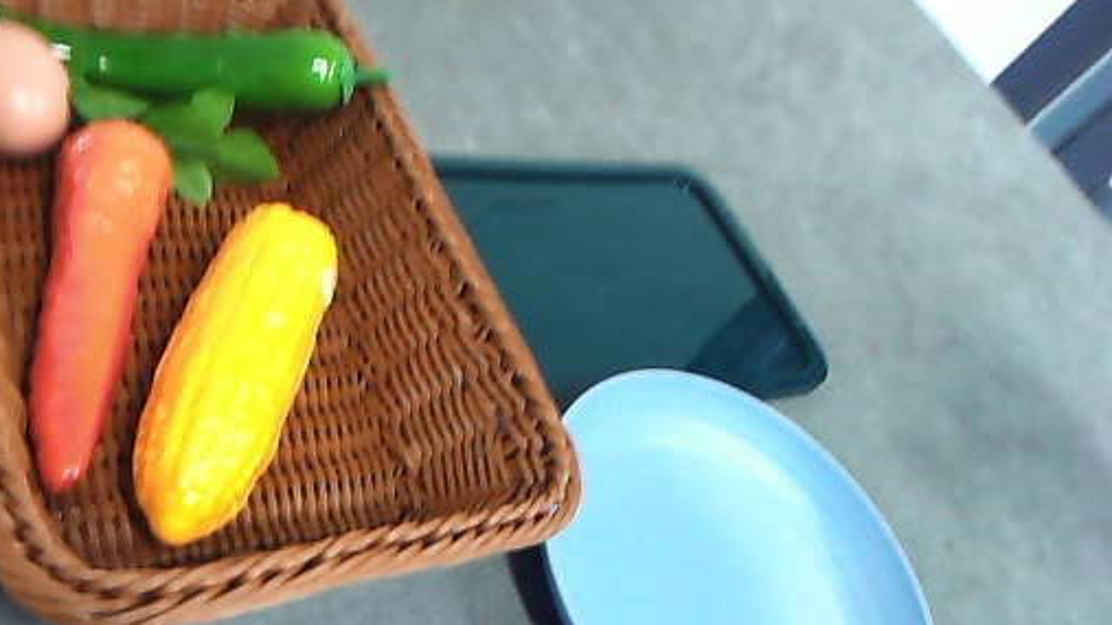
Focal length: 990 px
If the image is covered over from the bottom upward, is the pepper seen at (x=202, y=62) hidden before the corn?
no
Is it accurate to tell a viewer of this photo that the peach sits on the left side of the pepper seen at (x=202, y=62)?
yes
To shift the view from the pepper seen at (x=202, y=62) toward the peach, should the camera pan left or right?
left
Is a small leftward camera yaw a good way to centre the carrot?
yes
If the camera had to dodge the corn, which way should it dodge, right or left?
right
